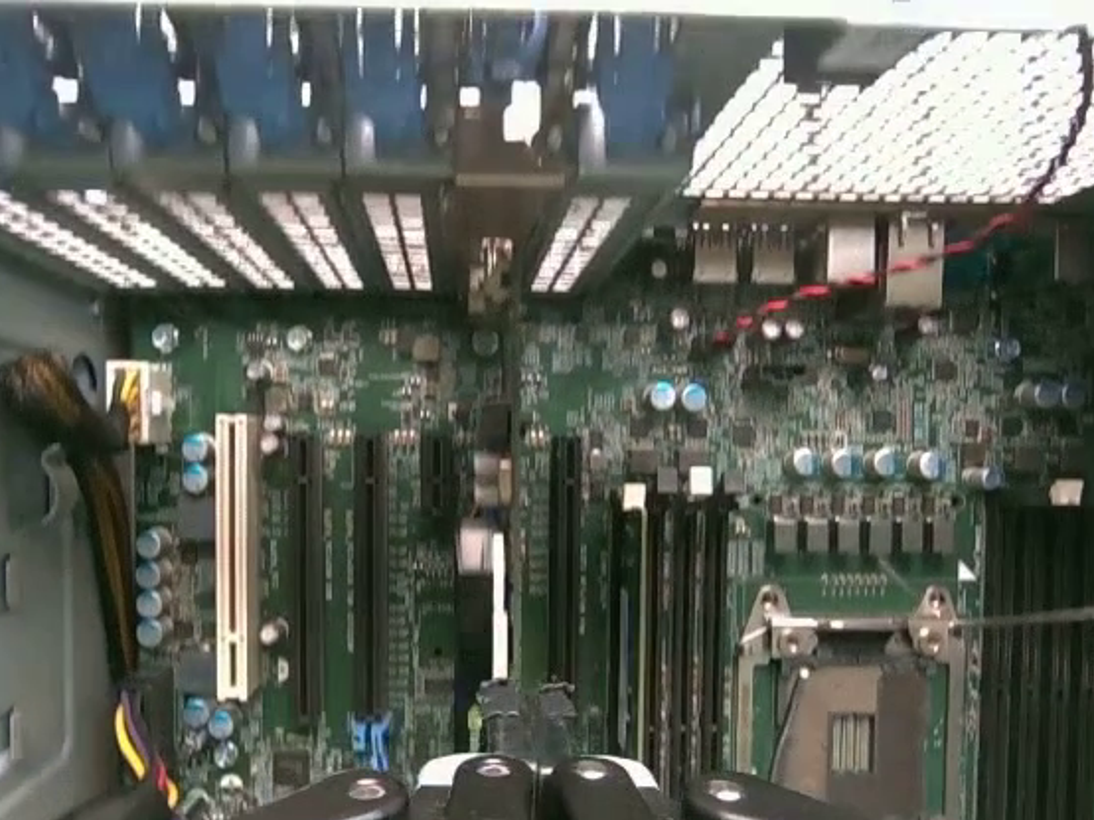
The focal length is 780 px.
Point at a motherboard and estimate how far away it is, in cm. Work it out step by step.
Location: (741, 518)
Endpoints: (140, 581), (988, 560)
Span in the image = sqrt((988 - 140)^2 + (581 - 560)^2) = 848 px
True span ≈ 27.3 cm
Depth = focal length * true span / span in the image = 780 * 27.3 / 848 = 25.1 cm
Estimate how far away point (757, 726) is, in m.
0.25
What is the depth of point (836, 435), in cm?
25.1
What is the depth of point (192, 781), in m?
0.25
